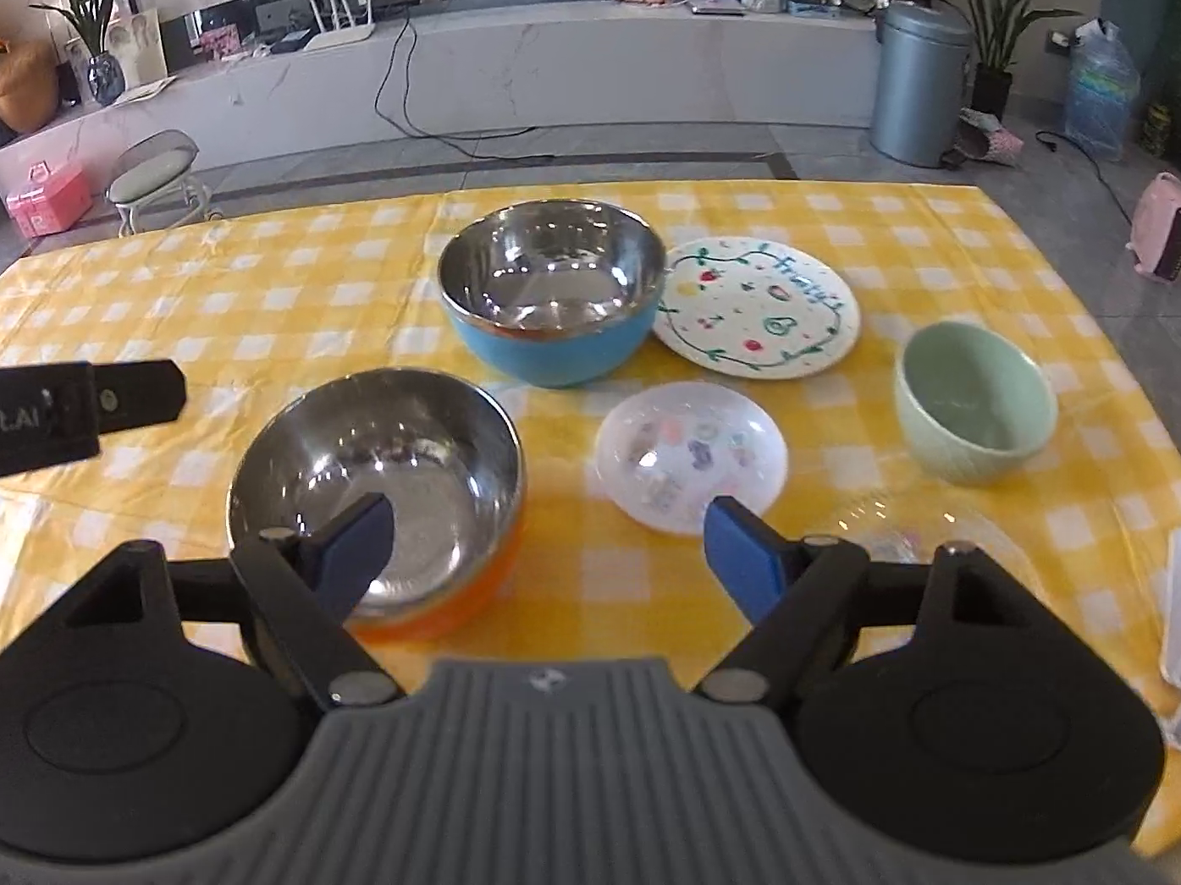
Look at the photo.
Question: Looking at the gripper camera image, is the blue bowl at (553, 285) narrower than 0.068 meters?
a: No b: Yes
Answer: a

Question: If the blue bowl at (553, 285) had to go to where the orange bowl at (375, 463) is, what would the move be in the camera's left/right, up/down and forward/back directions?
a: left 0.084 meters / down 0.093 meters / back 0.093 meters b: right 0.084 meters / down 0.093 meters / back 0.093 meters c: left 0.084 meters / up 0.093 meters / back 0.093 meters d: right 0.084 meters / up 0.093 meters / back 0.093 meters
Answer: a

